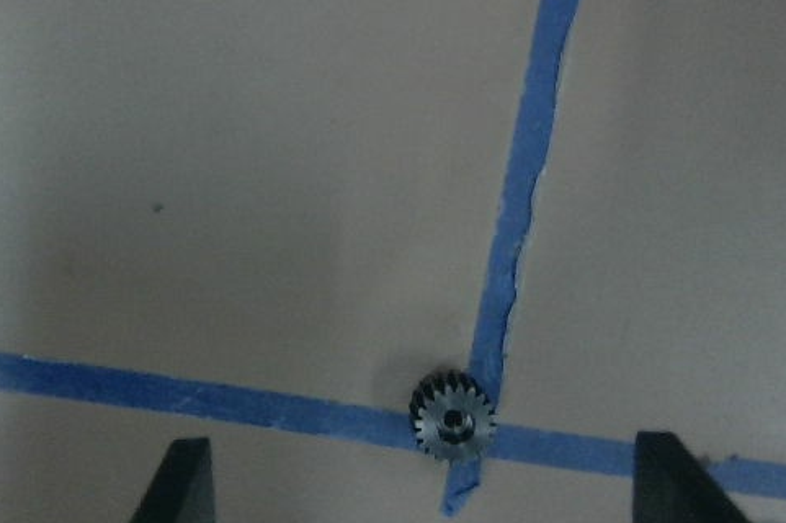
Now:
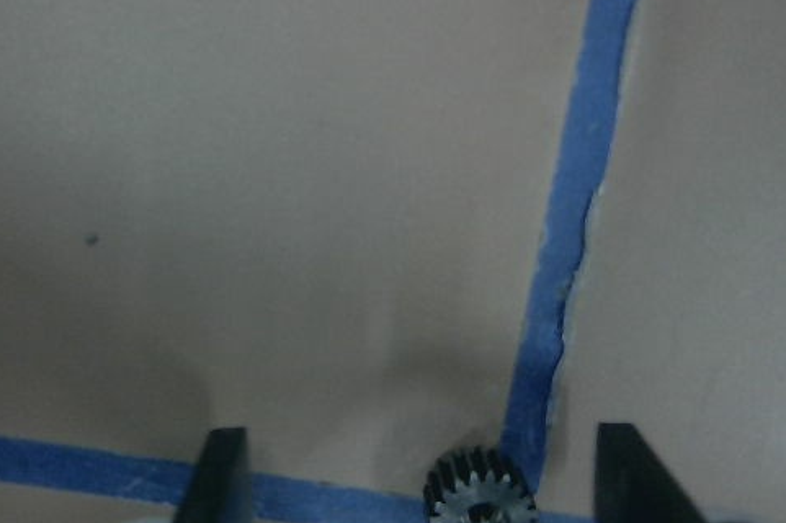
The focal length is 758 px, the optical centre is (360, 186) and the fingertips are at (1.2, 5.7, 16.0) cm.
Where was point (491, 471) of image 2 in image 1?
[460, 384]
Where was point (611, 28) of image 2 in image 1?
[550, 52]
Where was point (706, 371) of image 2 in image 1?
[624, 313]
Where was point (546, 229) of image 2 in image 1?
[502, 202]
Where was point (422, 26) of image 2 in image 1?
[408, 48]
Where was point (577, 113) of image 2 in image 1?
[526, 114]
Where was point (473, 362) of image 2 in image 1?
[447, 304]
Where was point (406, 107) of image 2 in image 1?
[397, 107]
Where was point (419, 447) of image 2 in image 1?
[406, 371]
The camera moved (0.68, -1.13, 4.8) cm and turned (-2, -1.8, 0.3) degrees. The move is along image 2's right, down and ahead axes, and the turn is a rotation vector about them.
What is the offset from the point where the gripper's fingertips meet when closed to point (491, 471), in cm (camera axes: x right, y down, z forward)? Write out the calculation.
Match in image 1: (460, 384)
Lens distortion: small
With the camera's turn undone = (460, 384) rotated by (2, 1.8, -0.3) degrees = (484, 356)
Parallax in y = 356 - 471 = -115 px
Pixels from centre = 356 - 186 = 170 px
Depth = (focal length * move down - pixels from centre * move ahead) / parallax = (758 * (-1.13) - 170 * 4.8) / (-115) = (-856.54 - 816) / (-115) = -1672.54 / (-115) = 14.5 cm
Right of the camera = (x - centre x) * depth / focal length = (491 - 360) * 14.5 / 758 = 2.5 cm
Down from the camera = (y - centre y) * depth / focal length = (471 - 186) * 14.5 / 758 = 5.5 cm
Offset = (right, down, depth) - fingertips = (2.5, 5.5, 14.5) - (1.2, 5.7, 16.0) = (1.3, -0.2, -1.5) cm
Between the fingers? yes
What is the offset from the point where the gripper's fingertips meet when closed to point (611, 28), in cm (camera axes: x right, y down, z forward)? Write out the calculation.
Match in image 1: (550, 52)
Lens distortion: small
With the camera's turn undone = (550, 52) rotated by (2, 1.8, -0.3) degrees = (576, 22)
Parallax in x = 576 - 611 = -35 px
Pixels from centre = 576 - 360 = 216 px
Depth = (focal length * move right - pixels from centre * move ahead) / parallax = (758 * 0.68 - 216 * 4.8) / (-35) = (515.44 - 1036.8) / (-35) = -521.36 / (-35) = 14.9 cm
Right of the camera = (x - centre x) * depth / focal length = (611 - 360) * 14.9 / 758 = 4.9 cm
Down from the camera = (y - centre y) * depth / focal length = (28 - 186) * 14.9 / 758 = -3.1 cm
Offset = (right, down, depth) - fingertips = (4.9, -3.1, 14.9) - (1.2, 5.7, 16.0) = (3.7, -8.8, -1.1) cm
Between the fingers? no
